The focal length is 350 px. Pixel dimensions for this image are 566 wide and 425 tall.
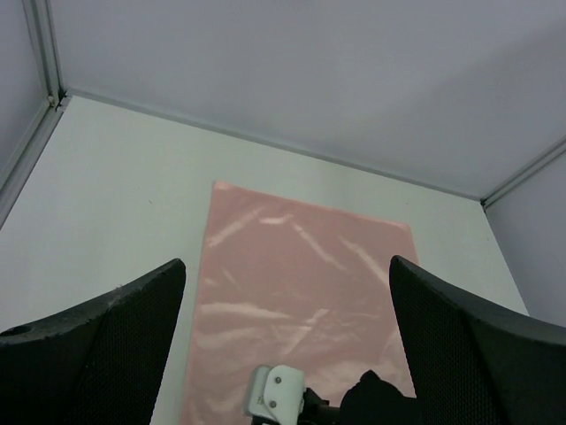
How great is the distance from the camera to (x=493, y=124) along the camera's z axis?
0.84 m

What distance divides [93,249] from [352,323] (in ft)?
1.54

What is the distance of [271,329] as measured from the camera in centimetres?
58.7

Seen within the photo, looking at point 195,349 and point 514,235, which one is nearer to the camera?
point 195,349

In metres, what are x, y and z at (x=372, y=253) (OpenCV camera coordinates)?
(0.187, 0.087, 0.767)

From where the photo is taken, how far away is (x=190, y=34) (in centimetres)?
64.8

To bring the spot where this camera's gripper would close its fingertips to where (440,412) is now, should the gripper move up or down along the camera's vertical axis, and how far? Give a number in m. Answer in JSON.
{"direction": "down", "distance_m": 0.038}

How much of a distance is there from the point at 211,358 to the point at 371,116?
0.62 m

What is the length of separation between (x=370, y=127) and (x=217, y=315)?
0.56m

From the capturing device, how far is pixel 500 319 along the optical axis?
81mm

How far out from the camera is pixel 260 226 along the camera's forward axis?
69.8 centimetres

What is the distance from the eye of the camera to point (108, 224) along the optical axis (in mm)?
590

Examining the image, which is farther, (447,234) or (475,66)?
(447,234)

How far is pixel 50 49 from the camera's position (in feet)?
2.15

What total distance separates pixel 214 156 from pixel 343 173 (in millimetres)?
328

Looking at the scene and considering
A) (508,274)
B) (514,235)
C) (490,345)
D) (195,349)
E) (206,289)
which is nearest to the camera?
(490,345)

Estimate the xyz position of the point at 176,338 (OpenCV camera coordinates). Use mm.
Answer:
(-170, 189, 526)

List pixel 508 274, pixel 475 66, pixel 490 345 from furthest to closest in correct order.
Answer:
1. pixel 508 274
2. pixel 475 66
3. pixel 490 345

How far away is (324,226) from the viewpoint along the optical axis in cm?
75.8

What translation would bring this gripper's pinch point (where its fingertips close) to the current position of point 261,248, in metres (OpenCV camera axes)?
(-0.049, 0.047, 0.521)

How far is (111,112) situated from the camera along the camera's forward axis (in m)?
0.73

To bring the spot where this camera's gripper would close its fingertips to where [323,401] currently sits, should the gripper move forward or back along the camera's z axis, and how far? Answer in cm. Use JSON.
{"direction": "forward", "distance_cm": 23.6}

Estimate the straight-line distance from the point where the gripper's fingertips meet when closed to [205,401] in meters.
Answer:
0.44

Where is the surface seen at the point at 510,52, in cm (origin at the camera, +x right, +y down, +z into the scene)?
(45.1, -32.7, 69.4)

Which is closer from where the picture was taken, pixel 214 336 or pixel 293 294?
pixel 214 336

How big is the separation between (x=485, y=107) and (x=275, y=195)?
20.99 inches

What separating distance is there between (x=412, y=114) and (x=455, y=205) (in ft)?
1.10
